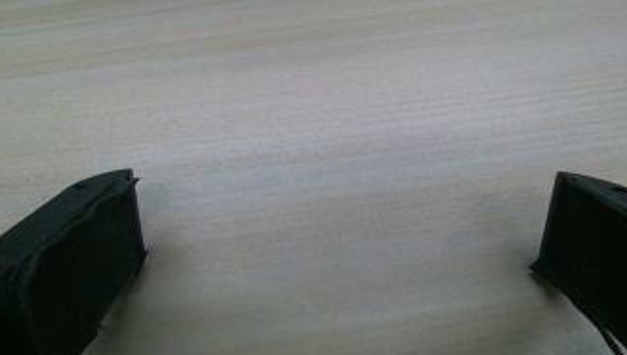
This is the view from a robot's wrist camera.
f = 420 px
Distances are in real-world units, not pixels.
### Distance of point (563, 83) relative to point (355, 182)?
2.8 inches

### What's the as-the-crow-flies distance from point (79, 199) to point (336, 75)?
3.1 inches

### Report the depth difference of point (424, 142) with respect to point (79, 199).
1.7 inches

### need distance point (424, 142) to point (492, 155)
0.7 inches

